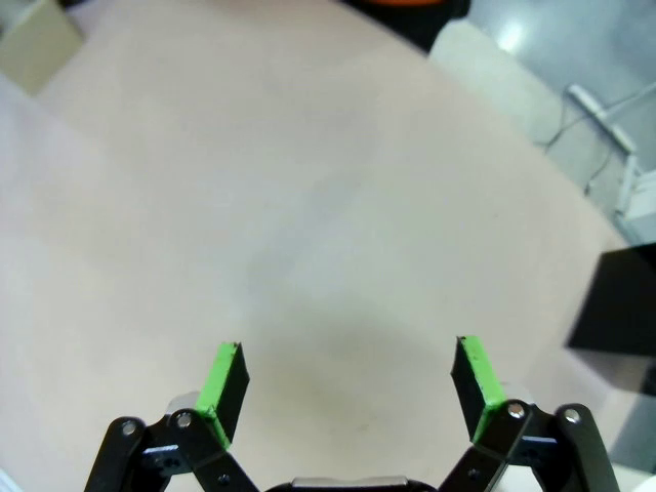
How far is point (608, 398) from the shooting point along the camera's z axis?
0.314 metres

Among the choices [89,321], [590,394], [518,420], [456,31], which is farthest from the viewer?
[456,31]

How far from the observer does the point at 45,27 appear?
8.63 inches

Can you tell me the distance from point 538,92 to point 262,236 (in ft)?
5.404

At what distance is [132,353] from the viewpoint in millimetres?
274

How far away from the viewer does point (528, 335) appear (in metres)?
0.310

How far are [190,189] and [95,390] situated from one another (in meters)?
0.195

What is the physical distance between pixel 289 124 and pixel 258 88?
4.6cm

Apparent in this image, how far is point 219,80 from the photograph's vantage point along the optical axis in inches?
11.93

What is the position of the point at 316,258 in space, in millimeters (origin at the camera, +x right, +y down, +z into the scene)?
(-9, 3, 297)

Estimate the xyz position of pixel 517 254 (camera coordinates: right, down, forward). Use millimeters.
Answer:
(176, 0, 316)

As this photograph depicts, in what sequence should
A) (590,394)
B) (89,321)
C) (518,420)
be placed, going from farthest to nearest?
1. (590,394)
2. (89,321)
3. (518,420)

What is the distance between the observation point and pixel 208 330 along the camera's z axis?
11.13 inches

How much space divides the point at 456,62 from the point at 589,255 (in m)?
1.336

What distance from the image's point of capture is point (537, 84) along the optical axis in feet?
4.566

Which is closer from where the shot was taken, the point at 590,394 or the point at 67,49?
the point at 67,49

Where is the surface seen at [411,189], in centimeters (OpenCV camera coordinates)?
(7.2, -5.6, 31.1)

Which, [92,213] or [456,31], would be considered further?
[456,31]

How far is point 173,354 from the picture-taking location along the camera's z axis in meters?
0.278

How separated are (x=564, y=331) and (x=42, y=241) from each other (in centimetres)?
50.8

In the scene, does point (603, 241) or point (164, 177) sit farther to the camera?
point (603, 241)

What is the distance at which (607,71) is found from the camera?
1.467 metres

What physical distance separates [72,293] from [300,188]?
22.2 cm
